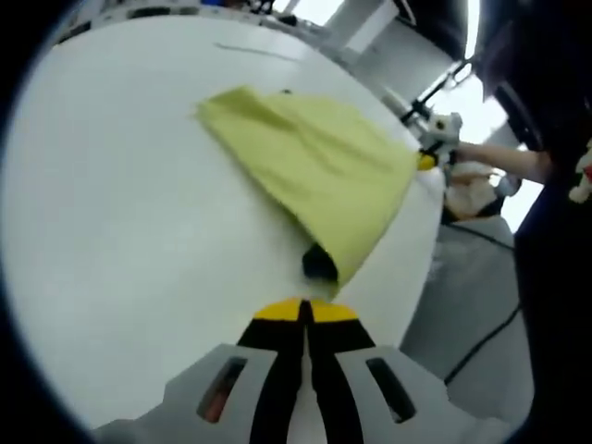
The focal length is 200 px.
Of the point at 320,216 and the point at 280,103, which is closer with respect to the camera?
the point at 320,216

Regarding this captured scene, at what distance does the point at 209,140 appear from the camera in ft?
0.502

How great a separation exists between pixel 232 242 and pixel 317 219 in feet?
0.226

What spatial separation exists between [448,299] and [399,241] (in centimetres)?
12.1

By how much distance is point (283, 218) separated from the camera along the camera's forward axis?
0.153 meters

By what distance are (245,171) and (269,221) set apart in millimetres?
49

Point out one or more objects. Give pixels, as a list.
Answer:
- white table (112, 231)

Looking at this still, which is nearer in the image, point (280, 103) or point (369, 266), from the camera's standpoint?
point (369, 266)

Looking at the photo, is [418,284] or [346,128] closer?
[418,284]

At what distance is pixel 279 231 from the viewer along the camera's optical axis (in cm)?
14.6

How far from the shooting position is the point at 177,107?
150mm

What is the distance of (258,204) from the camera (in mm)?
148

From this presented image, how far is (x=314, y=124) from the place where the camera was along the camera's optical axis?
0.233 meters

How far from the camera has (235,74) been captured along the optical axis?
0.784 ft

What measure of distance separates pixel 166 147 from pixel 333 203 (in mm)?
153

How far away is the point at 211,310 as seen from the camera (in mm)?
95

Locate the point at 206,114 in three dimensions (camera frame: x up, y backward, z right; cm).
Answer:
(10.5, -16.5, -10.0)

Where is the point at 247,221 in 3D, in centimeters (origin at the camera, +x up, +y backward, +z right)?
(-0.4, -13.7, -4.0)
